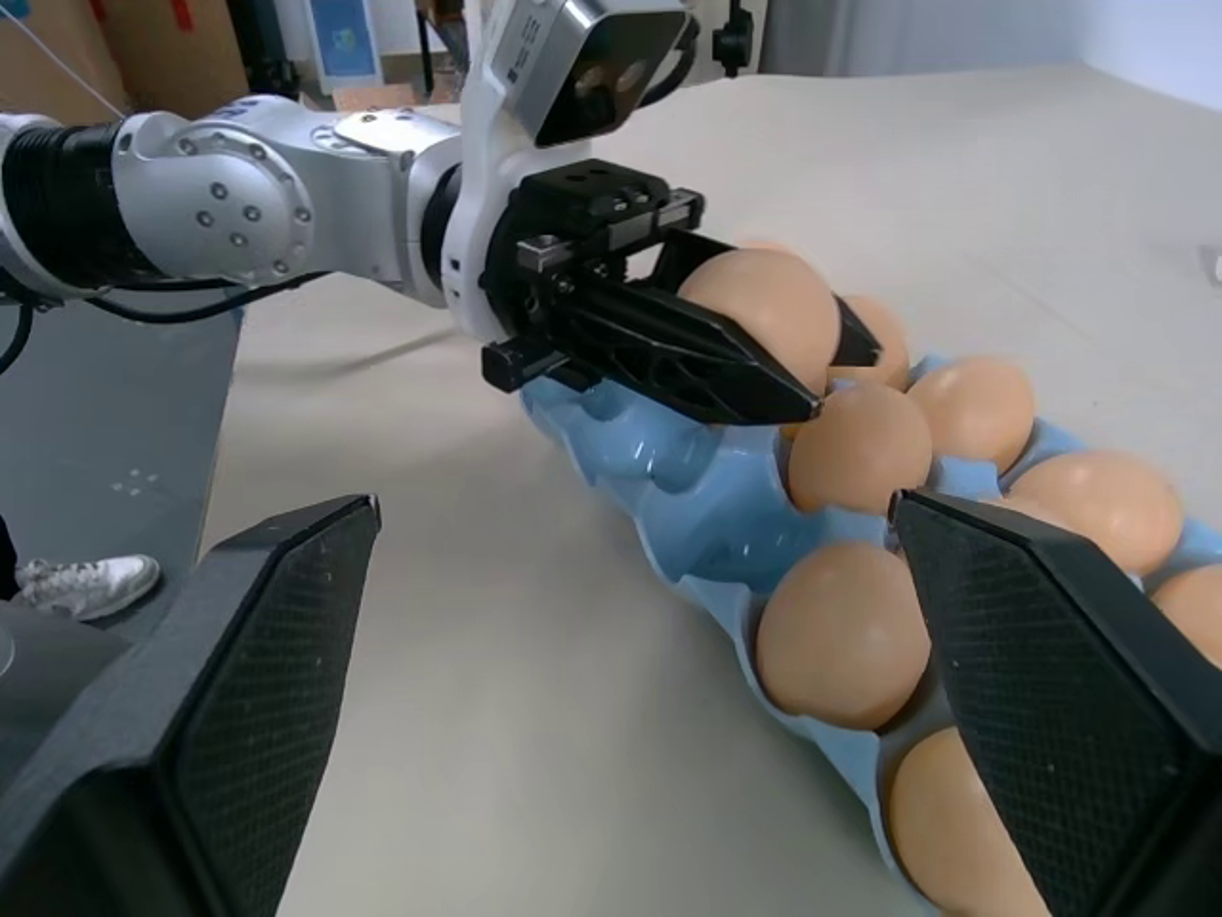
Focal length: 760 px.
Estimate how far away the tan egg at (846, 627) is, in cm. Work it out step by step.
True size ≈ 4.1 cm
Edge pixels: (823, 719), (868, 546)
Size in pixels = √((868 − 823)² + (719 − 546)²) = 179 px
Distance = focal length × true size / size in pixels = 760 × 4.1 / 179 = 17.4 cm
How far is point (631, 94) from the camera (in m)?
0.21
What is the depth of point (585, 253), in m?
0.21
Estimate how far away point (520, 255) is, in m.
0.21
